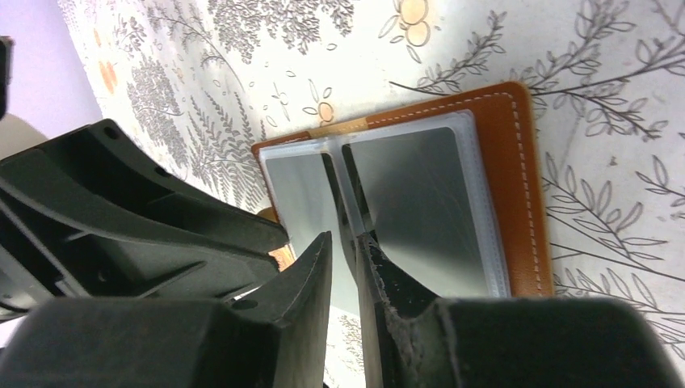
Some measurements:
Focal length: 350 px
How much distance separates the camera from pixel column 309, row 215? 0.179 m
Check which of pixel column 207, row 196 and pixel column 32, row 204 is farther from the camera. pixel column 207, row 196
Any idea how far pixel column 559, row 182 is from pixel column 207, row 196? 0.168 m
Determine whether pixel column 559, row 182 is located at a distance greater than 0.16 m from the camera. Yes or no? no
